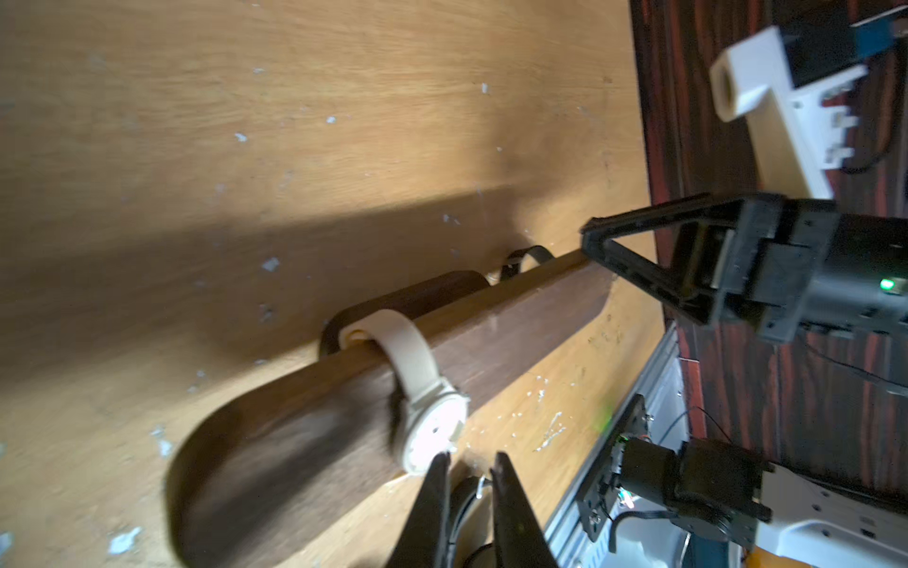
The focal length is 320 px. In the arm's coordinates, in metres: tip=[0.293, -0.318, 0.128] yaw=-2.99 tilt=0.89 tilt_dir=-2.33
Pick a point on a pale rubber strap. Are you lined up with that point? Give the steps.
Pale rubber strap: at (386, 326)
Going straight down, the gripper lands at: (465, 467)
Offset right in the image ≈ -0.010 m
Offset up in the image ≈ 0.038 m
Image right, in the arm's axes = (cos(yaw), sin(yaw)) = (cos(-2.99), sin(-2.99)) = (-0.989, -0.151)
Image up, in the arm's axes = (-sin(yaw), cos(yaw)) = (0.151, -0.989)
Move = offset right × image right + offset up × image up = -0.010 × (-0.989, -0.151) + 0.038 × (0.151, -0.989) = (0.016, -0.036) m
Goal = tip + move = (0.293, -0.318) + (0.016, -0.036) = (0.309, -0.354) m
Length of the move = √(0.016² + (-0.036)²) = 0.039 m
Lined up (within 0.02 m)? 0.039 ≥ 0.02, so no
